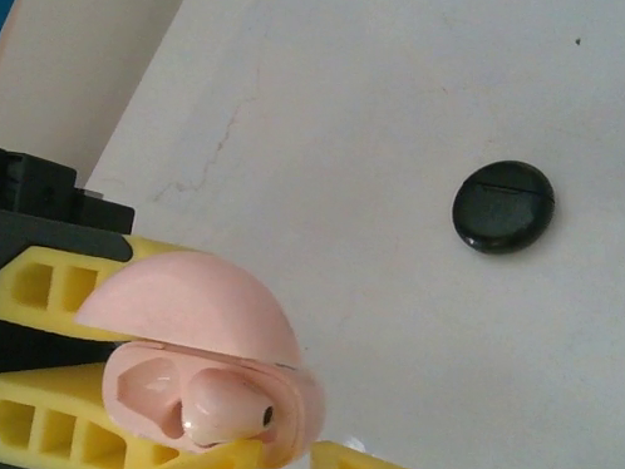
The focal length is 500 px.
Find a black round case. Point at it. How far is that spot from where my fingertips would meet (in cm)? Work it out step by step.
Where the fingertips would meet: pixel (287, 463), depth ~ 9.4 cm
Black round case: pixel (505, 207), depth ~ 24.7 cm
Forward = object depth - fingertip depth = 24.7 - 9.4 = 15.3 cm
Right of the fingertips ~ 11.2 cm
Down from the fingertips ~ -7.4 cm
Straight-line distance = sqrt(forward**2 + right**2 + down**2) = sqrt(15.3**2 + 11.2**2 + (-7.4)**2) = 20.4 cm
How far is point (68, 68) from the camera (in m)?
0.58
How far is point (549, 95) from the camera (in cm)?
26.4
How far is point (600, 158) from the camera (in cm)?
24.1
